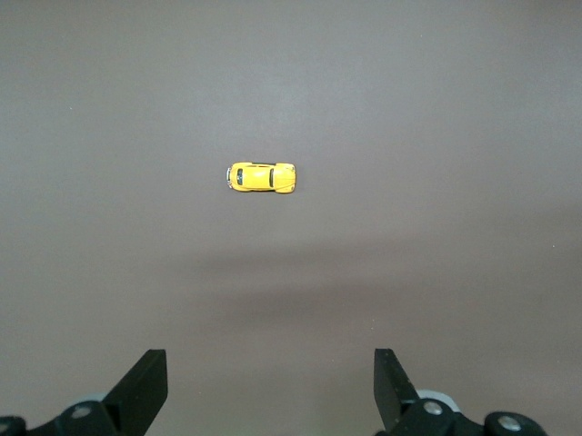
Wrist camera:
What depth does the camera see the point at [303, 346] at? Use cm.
approx. 62.9 centimeters
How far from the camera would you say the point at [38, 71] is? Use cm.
approx. 54.7 centimeters
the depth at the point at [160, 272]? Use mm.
approx. 603 millimeters
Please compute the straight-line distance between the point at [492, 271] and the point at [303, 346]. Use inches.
approx. 14.1 inches
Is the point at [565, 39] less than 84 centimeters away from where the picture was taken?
yep
